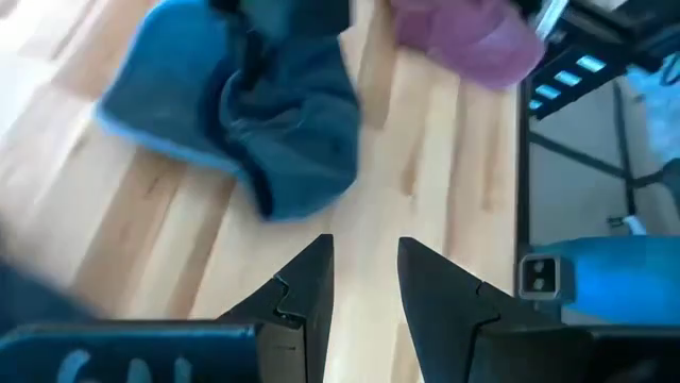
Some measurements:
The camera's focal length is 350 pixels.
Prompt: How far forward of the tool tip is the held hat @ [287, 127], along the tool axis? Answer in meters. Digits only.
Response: 0.210

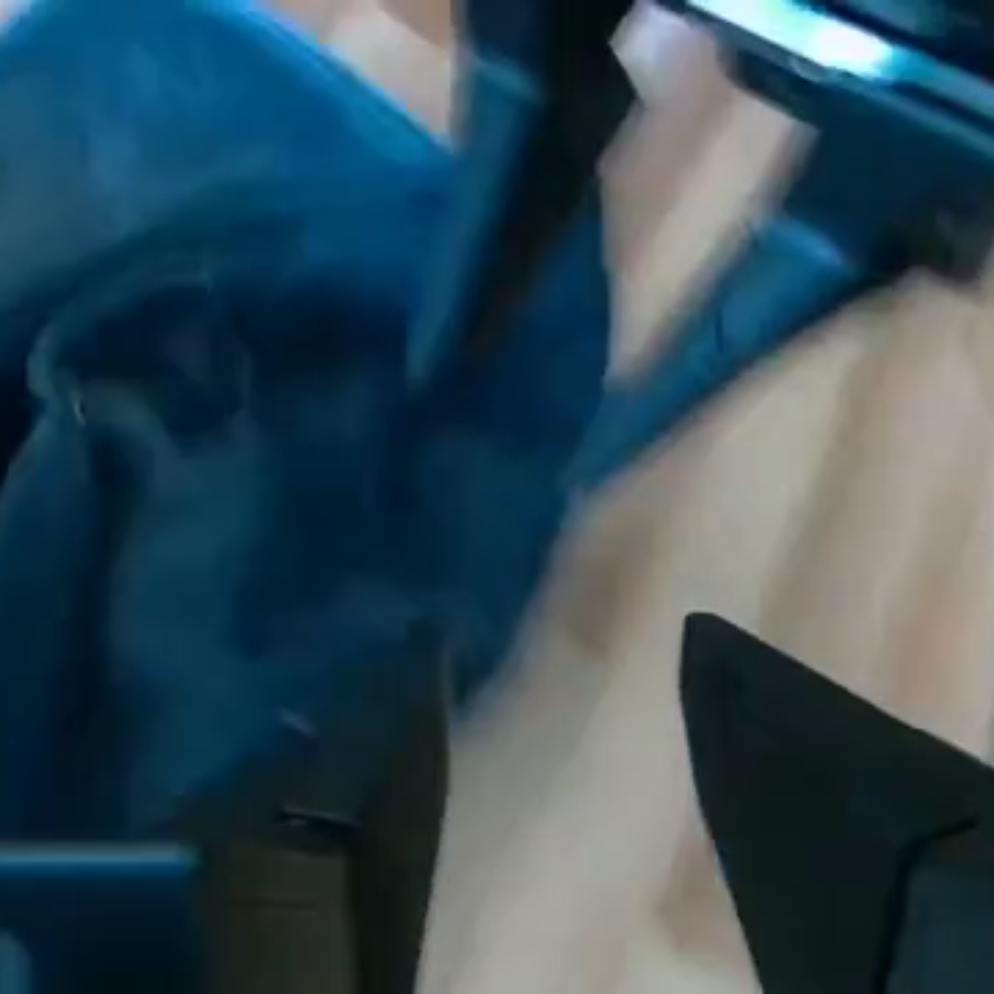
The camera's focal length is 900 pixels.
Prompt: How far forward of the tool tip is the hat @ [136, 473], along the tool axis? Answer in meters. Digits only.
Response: 0.101

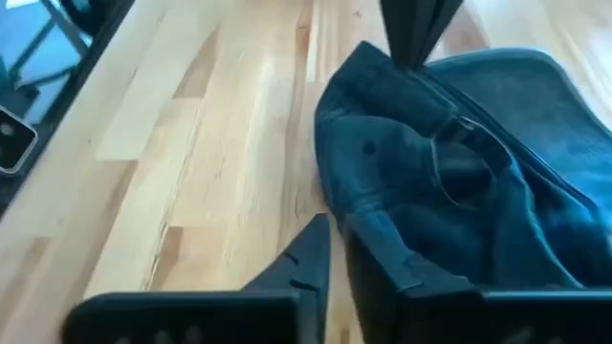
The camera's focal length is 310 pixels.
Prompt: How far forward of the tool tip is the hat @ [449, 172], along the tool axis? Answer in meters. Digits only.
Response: 0.094

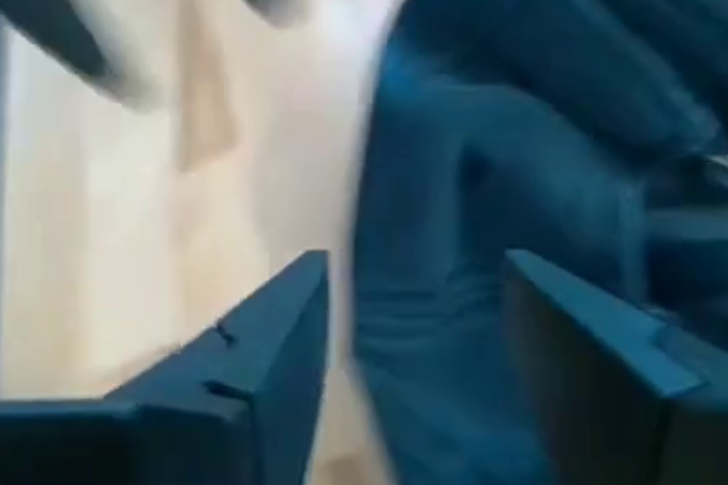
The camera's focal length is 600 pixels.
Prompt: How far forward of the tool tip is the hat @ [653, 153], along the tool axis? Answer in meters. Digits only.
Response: 0.056

